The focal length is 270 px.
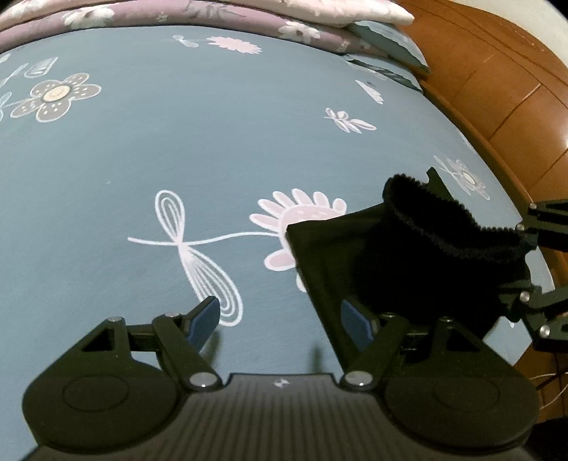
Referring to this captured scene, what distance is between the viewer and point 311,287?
234mm

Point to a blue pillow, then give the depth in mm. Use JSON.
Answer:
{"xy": [390, 42], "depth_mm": 793}

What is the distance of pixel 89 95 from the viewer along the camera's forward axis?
11.46 inches

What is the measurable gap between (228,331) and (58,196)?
218 mm

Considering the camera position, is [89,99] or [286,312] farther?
[89,99]

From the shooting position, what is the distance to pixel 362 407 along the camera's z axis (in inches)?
1.95

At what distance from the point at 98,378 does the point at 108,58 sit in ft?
2.039

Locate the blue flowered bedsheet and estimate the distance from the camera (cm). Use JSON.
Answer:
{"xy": [177, 149], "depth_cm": 28.2}

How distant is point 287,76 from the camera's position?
1.700ft

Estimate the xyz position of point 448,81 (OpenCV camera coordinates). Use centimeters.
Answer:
(75.4, -71.7, 86.3)

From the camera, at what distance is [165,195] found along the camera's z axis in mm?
242

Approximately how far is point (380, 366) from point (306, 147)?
1.126 ft

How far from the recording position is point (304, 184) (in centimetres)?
31.9

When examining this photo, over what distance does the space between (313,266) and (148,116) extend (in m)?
0.291

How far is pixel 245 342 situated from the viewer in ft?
0.634

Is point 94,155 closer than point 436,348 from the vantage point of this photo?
No

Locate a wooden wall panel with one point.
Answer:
[503, 92]

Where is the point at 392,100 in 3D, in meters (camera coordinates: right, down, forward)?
(0.347, -0.434, 0.694)

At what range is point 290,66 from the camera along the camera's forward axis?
57.3 cm

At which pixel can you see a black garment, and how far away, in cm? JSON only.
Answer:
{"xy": [333, 262], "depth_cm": 25.2}

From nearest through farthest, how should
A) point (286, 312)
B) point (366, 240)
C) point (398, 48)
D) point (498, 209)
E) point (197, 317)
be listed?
1. point (197, 317)
2. point (286, 312)
3. point (366, 240)
4. point (498, 209)
5. point (398, 48)
